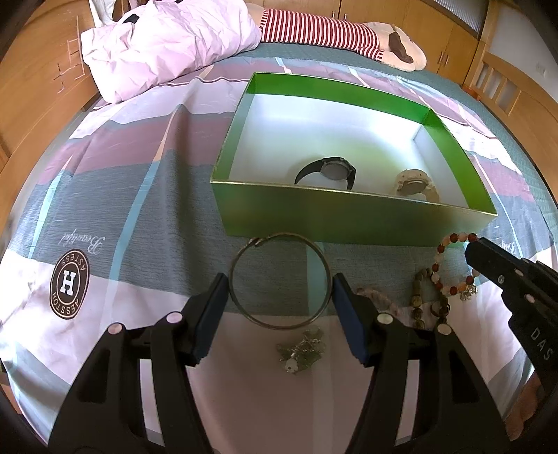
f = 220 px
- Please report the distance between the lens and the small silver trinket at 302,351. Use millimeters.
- I'd estimate 139mm.
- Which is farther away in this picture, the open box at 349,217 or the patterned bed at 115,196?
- The patterned bed, I'd say.
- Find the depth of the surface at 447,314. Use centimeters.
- 14.9cm.
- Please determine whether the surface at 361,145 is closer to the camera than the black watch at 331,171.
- No.
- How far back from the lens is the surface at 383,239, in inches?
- Roughly 7.1in from the viewpoint.
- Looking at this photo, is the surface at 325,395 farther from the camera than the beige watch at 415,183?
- No.
